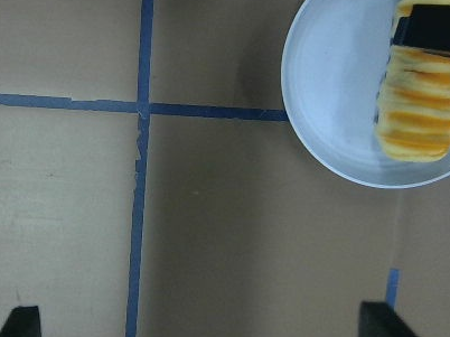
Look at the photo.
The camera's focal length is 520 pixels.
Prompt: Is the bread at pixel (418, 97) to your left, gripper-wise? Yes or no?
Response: No

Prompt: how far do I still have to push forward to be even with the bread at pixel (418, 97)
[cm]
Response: Looks like 26.2 cm.

